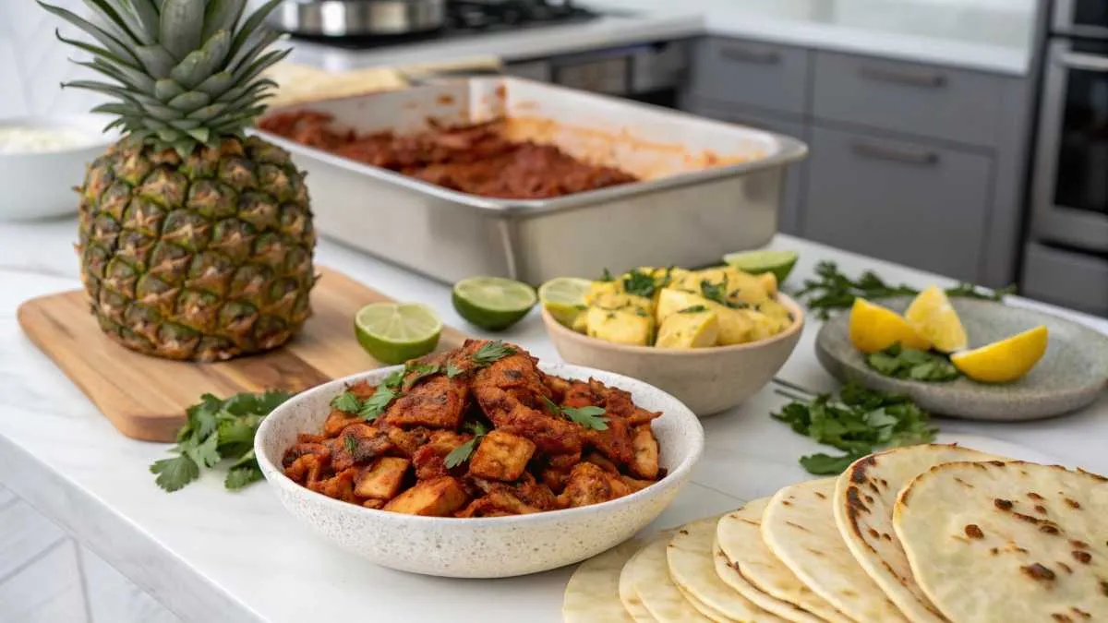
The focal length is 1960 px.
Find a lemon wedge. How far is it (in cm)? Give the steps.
Pixel: (1004, 357)
Endpoints: (958, 370), (1048, 341)
Apparent size = sqrt((1048 - 958)**2 + (370 - 341)**2) = 95 px
True size ~ 5.3 cm
Distance = focal length * true size / apparent size = 1960 * 5.3 / 95 = 109.3 cm
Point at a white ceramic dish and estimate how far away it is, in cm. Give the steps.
Pixel: (480, 533)
Endpoints: (281, 500), (676, 494)
Apparent size = sqrt((676 - 281)**2 + (500 - 494)**2) = 395 px
True size ~ 18.3 cm
Distance = focal length * true size / apparent size = 1960 * 18.3 / 395 = 90.8 cm
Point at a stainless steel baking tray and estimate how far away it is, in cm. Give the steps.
Pixel: (560, 232)
Endpoints: (262, 134), (781, 187)
Apparent size = sqrt((781 - 262)**2 + (187 - 134)**2) = 522 px
True size ~ 35.9 cm
Distance = focal length * true size / apparent size = 1960 * 35.9 / 522 = 134.8 cm
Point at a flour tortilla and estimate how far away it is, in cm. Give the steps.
Pixel: (876, 519)
Endpoints: (894, 448), (905, 617)
Apparent size = sqrt((905 - 894)**2 + (617 - 448)**2) = 169 px
True size ~ 7.6 cm
Distance = focal length * true size / apparent size = 1960 * 7.6 / 169 = 88.1 cm
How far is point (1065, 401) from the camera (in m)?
1.09
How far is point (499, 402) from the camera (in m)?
0.95
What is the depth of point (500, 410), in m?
0.95
